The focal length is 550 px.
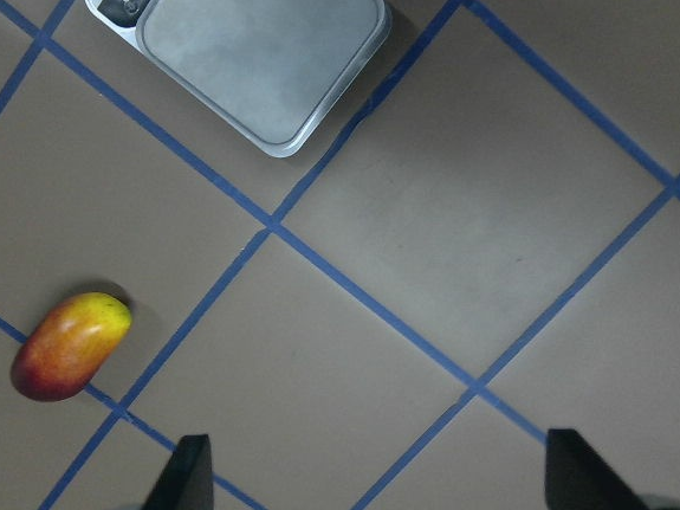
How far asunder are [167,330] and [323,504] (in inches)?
8.75

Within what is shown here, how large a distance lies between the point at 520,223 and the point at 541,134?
73mm

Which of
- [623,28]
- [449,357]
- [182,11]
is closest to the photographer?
[182,11]

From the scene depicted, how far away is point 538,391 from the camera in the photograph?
490mm

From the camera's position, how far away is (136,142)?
1.472ft

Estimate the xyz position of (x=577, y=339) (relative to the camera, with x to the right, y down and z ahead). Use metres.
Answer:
(0.206, 0.073, 0.478)

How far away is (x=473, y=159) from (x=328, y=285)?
161 millimetres

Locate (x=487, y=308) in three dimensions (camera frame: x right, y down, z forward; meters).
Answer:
(0.127, 0.046, 0.473)

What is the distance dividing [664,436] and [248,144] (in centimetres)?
44.8

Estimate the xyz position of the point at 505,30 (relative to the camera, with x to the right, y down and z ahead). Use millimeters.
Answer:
(128, -173, 419)

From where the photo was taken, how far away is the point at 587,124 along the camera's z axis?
435mm

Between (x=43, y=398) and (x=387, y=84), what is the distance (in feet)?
1.256

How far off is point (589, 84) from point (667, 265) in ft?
0.545

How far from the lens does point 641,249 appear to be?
0.458 metres

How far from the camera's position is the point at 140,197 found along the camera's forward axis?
18.08 inches

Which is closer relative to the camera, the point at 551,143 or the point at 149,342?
the point at 551,143

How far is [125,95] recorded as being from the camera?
439mm

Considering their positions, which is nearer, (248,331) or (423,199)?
(423,199)

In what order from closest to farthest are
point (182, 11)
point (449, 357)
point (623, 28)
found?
point (182, 11) < point (623, 28) < point (449, 357)

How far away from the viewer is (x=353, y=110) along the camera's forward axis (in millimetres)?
437

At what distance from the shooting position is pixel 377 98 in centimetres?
43.4

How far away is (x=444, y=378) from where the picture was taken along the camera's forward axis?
19.30 inches
